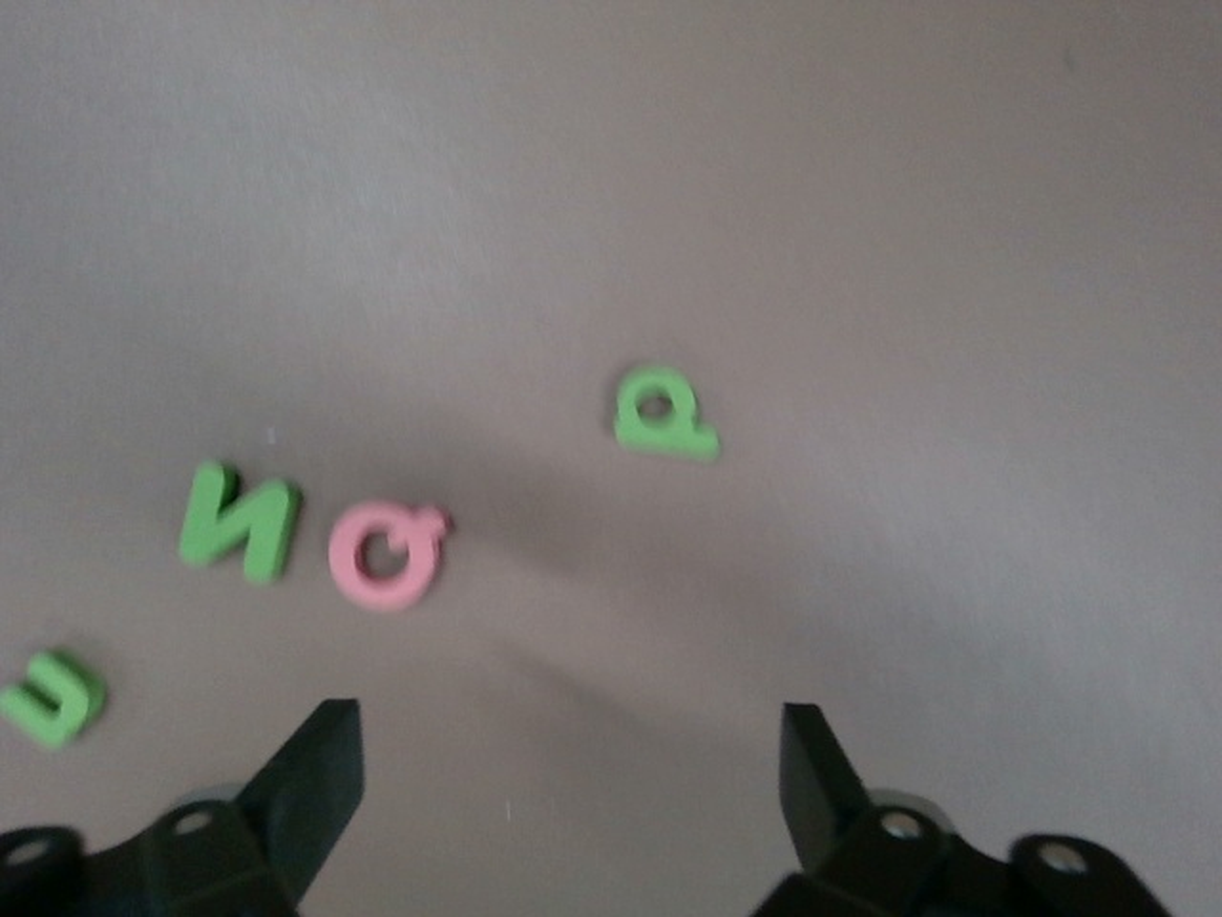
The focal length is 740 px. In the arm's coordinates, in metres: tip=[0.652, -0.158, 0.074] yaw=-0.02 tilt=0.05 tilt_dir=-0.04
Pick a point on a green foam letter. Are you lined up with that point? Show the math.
Green foam letter: pixel (260, 520)
Going straight down, the gripper lands at: (574, 634)
Offset right in the image ≈ -0.096 m
Offset up in the image ≈ 0.042 m
Image right, in the arm's axes = (cos(yaw), sin(yaw)) = (cos(-0.02), sin(-0.02)) = (1.000, -0.020)
Image up, in the arm's axes = (-sin(yaw), cos(yaw)) = (0.020, 1.000)
Move = offset right × image right + offset up × image up = -0.096 × (1.000, -0.020) + 0.042 × (0.020, 1.000) = (-0.095, 0.044) m
New position = tip + move = (0.652, -0.158) + (-0.095, 0.044) = (0.557, -0.114) m
Length of the move = √((-0.095)² + 0.044²) = 0.105 m
Lined up (within 0.02 m)? 0.105 ≥ 0.02, so no
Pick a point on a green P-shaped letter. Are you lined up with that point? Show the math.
Green P-shaped letter: pixel (676, 430)
Going straight down, the gripper lands at: (574, 634)
Offset right in the image ≈ 0.034 m
Offset up in the image ≈ 0.067 m
Image right, in the arm's axes = (cos(yaw), sin(yaw)) = (cos(-0.02), sin(-0.02)) = (1.000, -0.020)
Image up, in the arm's axes = (-sin(yaw), cos(yaw)) = (0.020, 1.000)
Move = offset right × image right + offset up × image up = 0.034 × (1.000, -0.020) + 0.067 × (0.020, 1.000) = (0.035, 0.066) m
New position = tip + move = (0.652, -0.158) + (0.035, 0.066) = (0.687, -0.092) m
Length of the move = √(0.035² + 0.066²) = 0.075 m
Lined up (within 0.02 m)? 0.075 ≥ 0.02, so no
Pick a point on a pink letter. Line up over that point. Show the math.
Pink letter: pixel (413, 530)
Going straight down, the gripper lands at: (574, 634)
Offset right in the image ≈ -0.049 m
Offset up in the image ≈ 0.038 m
Image right, in the arm's axes = (cos(yaw), sin(yaw)) = (cos(-0.02), sin(-0.02)) = (1.000, -0.020)
Image up, in the arm's axes = (-sin(yaw), cos(yaw)) = (0.020, 1.000)
Move = offset right × image right + offset up × image up = -0.049 × (1.000, -0.020) + 0.038 × (0.020, 1.000) = (-0.048, 0.039) m
New position = tip + move = (0.652, -0.158) + (-0.048, 0.039) = (0.604, -0.119) m
Length of the move = √((-0.048)² + 0.039²) = 0.062 m
Lined up to begin with (within 0.02 m)? 0.062 ≥ 0.02, so no
